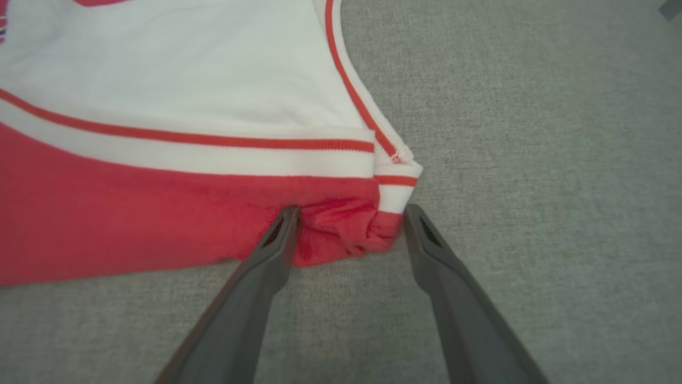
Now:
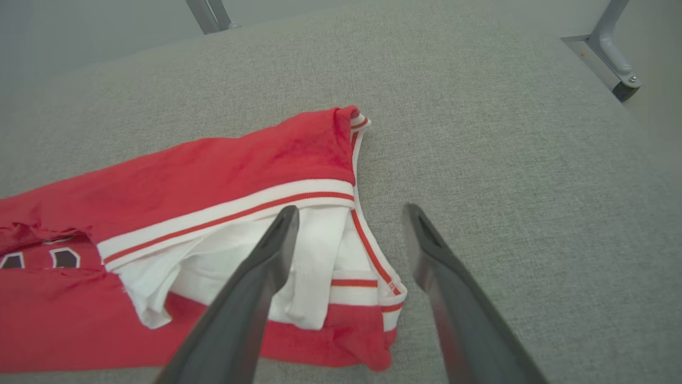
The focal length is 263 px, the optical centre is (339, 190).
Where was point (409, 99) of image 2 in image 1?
[519, 182]
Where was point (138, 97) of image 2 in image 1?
out of view
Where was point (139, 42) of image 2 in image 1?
out of view
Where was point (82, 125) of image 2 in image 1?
out of view
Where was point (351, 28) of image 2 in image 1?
out of view
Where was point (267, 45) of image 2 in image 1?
out of view
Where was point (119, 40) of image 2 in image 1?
out of view
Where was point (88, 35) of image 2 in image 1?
out of view
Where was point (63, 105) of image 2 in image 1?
out of view
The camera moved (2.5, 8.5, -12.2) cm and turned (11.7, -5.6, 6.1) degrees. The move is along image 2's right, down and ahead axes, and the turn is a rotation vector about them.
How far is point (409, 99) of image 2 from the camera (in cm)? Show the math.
Match in image 1: (519, 182)
Lens distortion: small
With the camera's turn undone = (519, 182) rotated by (-11.7, 5.6, -6.1) degrees = (562, 215)
Parallax in x = 562 - 409 = 153 px
Pixels from centre = 562 - 339 = 223 px
Depth = (focal length * move right - pixels from centre * move ahead) / parallax = (263 * 2.5 - 223 * (-12.2)) / 153 = (657.5 - (-2720.6)) / 153 = 3378.1 / 153 = 22.1 cm
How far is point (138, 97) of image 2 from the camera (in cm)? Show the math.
Match in image 1: out of view, so can't triangulate
Depth ~ 26.1 cm
